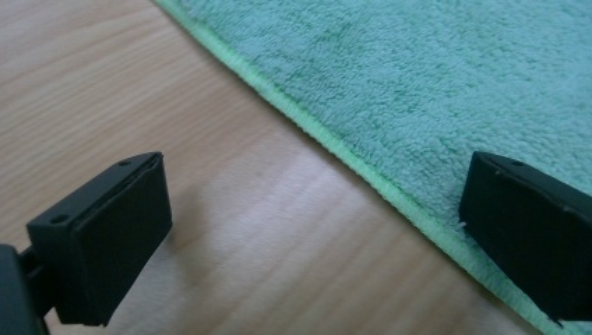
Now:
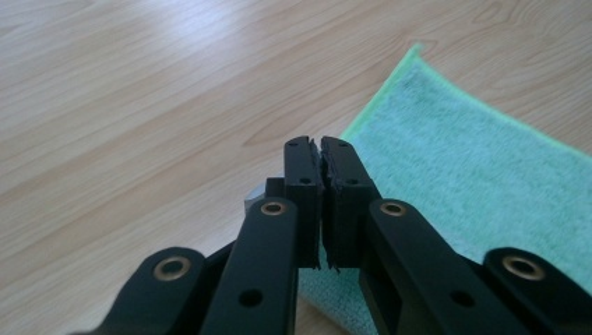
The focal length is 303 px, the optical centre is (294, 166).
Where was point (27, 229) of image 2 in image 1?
out of view
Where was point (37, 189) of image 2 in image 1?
out of view
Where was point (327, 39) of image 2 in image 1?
out of view
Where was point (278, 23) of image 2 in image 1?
out of view
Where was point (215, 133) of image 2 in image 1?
out of view
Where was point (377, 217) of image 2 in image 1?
on the gripper
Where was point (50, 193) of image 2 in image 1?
out of view
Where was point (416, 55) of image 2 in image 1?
out of view
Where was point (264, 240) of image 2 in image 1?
on the gripper
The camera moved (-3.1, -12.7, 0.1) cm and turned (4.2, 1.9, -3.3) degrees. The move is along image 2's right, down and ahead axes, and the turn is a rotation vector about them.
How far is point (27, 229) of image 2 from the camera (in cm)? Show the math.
In image 1: out of view, so can't triangulate
Depth by eye ≈ 14.9 cm
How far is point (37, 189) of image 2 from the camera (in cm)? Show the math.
In image 1: out of view, so can't triangulate
Depth by eye ≈ 15.8 cm
